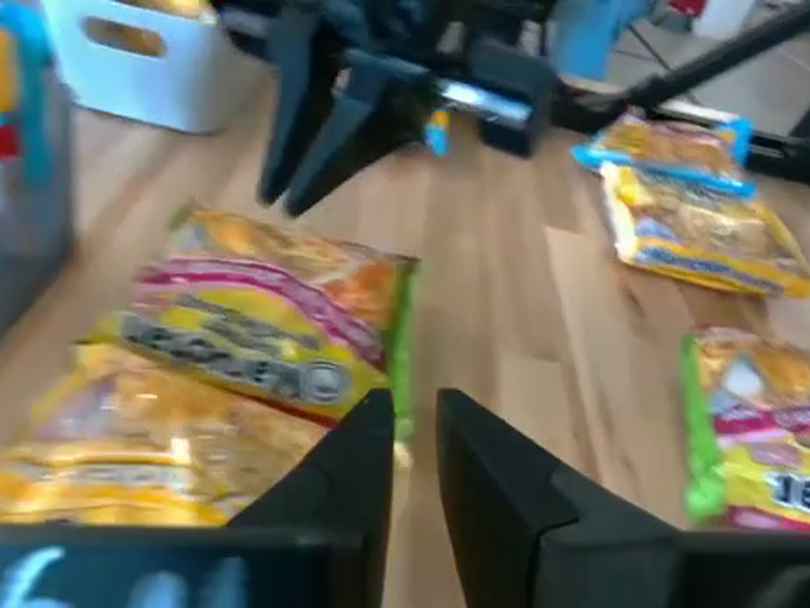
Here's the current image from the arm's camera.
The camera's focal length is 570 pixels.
1. Would the yellow chicken packet at (805, 429) remain out ahead of the end effector after it moves 6 inches forward? Answer yes or no.
no
2. How far do I need to slide sideways to line up with the white bin at (182, 89)? Roughly is fine.
left by 6 inches
3. How far should you strafe to line up with the yellow chicken packet at (805, 429)? Roughly is fine.
right by 7 inches
4. To aim the TCP right at the white bin at (182, 89), is that up or down in the image?
up
5. In the gripper's own frame, where vertically is the yellow chicken packet at (805, 429) compared with the gripper's line of pointing? Roughly is fine.
down by 3 inches
6. Does the TCP fall short of the white bin at (182, 89) after 6.5 inches along its heading? Answer yes or no.
yes
